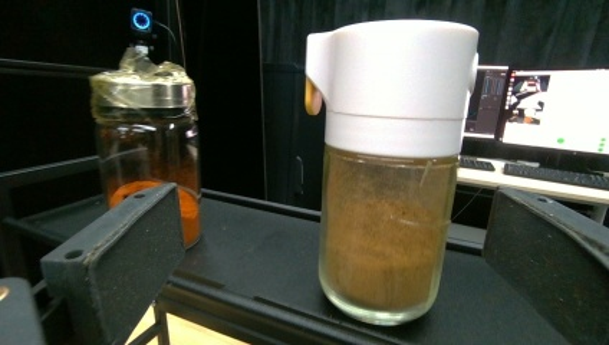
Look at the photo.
**Question:** Estimate how far from the lens the point at (425, 328) is.
**Answer:** 14.1cm

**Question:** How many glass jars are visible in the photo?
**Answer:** Two jars.

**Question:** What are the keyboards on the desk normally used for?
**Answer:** They are normally used for typing input into a computer.

**Question:** Estimate the depth separation of the point at (56, 193) relative to the white pouring lid seen at (395, 91).
**Answer:** 88.8cm

**Question:** Could you check which is nearer to the camera, the point at (16, 124) or the point at (575, 76)?
**Answer:** The point at (16, 124)

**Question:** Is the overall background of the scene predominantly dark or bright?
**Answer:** Dark.

